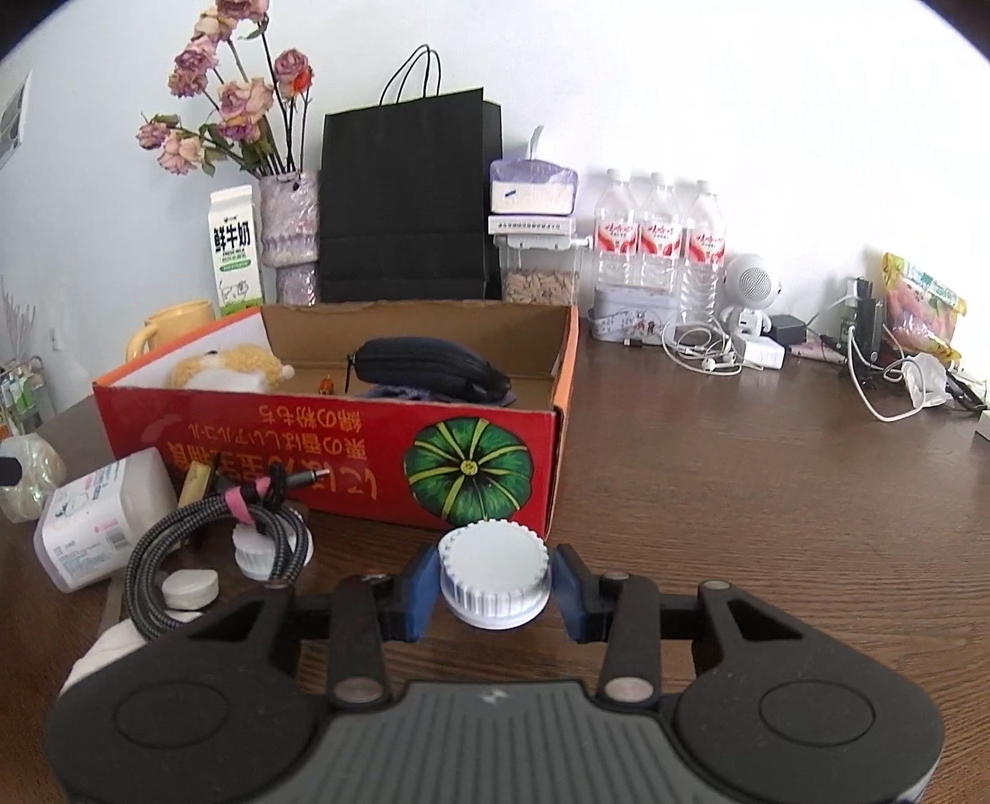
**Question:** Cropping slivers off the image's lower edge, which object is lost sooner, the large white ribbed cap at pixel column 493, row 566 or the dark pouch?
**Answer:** the large white ribbed cap

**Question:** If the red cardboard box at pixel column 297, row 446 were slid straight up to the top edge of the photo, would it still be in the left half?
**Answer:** yes

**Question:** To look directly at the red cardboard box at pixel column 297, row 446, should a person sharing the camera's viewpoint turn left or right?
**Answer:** left

